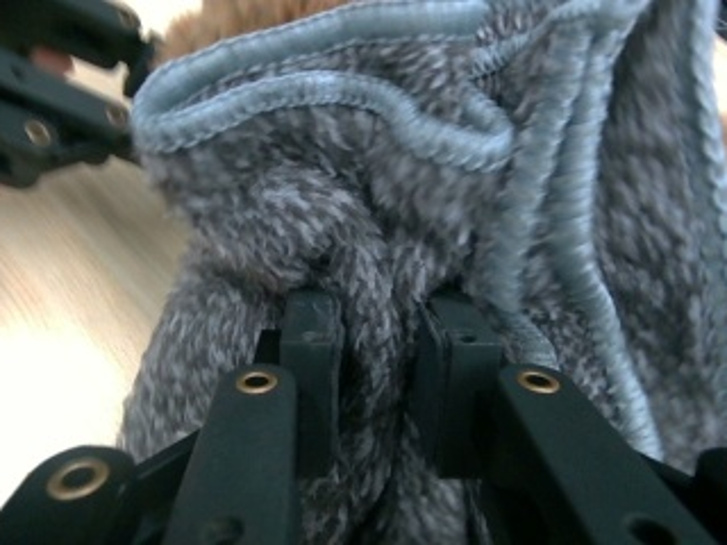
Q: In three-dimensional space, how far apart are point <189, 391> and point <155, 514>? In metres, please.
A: Straight line: 0.035 m.
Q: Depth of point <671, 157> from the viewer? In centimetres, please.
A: The camera is 9.9 cm from point <671, 157>.
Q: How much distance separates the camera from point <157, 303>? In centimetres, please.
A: I'd say 17.4 cm.
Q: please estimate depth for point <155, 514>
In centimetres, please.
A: 6.0 cm or so.
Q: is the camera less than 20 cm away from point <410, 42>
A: Yes
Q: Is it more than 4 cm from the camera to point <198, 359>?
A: Yes
